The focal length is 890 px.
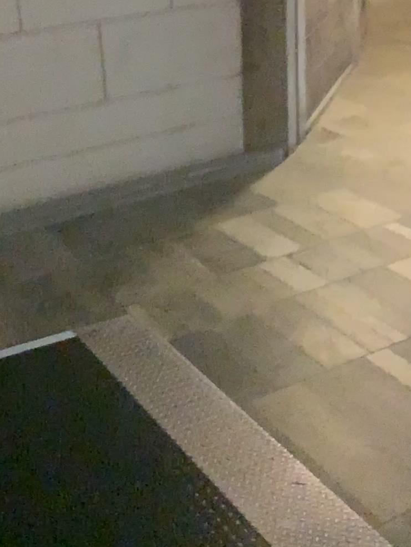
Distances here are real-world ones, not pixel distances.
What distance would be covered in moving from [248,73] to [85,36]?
3.14ft

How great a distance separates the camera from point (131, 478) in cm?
242

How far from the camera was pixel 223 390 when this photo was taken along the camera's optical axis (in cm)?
281

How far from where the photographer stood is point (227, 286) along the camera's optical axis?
11.2 feet

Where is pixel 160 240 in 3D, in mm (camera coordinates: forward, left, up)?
(3829, 193, 141)

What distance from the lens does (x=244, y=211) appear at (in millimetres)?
4074

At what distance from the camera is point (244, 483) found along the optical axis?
241cm

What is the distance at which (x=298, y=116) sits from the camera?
4.87 m

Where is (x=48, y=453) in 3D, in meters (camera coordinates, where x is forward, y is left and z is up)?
(2.51, 0.44, -0.49)

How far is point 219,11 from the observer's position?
4.39m

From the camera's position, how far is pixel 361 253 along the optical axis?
363 cm

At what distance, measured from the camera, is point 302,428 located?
2630 mm

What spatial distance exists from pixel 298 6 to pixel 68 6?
1345 millimetres

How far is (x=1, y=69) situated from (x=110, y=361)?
5.45 ft

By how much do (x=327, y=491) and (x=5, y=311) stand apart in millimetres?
1465

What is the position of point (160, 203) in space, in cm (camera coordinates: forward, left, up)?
(422, 21, 33)
